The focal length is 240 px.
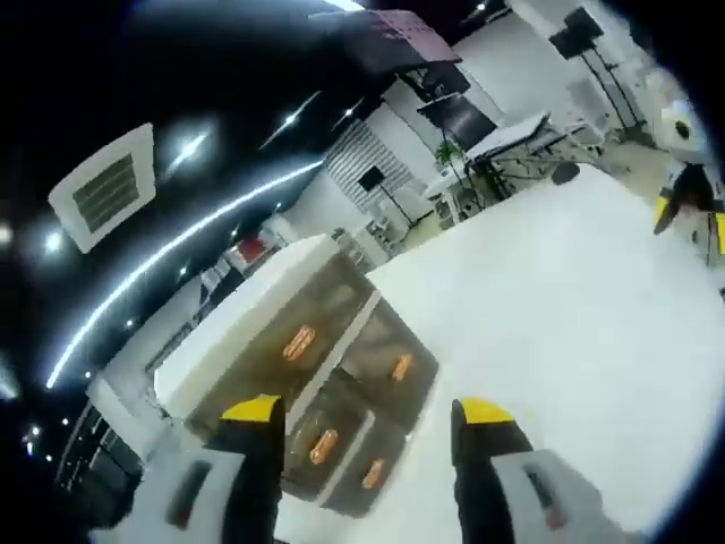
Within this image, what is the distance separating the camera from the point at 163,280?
326.0cm

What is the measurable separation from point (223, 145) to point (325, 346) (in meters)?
3.205

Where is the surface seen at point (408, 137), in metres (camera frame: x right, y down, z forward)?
(0.828, -2.997, 4.061)

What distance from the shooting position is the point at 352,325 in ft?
0.754

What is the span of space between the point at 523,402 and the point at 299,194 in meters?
6.188

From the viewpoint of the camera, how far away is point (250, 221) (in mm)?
4797

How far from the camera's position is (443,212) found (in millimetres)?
2368

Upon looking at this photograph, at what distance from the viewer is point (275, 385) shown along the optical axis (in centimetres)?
16.3

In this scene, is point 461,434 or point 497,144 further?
point 497,144

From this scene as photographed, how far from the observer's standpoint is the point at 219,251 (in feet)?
15.002

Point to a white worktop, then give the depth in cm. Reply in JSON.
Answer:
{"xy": [568, 317], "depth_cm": 20.3}

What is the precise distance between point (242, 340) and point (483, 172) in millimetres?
913

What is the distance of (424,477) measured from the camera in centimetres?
18.2

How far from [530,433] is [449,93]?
1.959m

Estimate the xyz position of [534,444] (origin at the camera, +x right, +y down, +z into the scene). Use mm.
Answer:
(145, 136, 135)

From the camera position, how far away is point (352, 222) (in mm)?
5507

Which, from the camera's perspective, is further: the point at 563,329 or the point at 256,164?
the point at 256,164
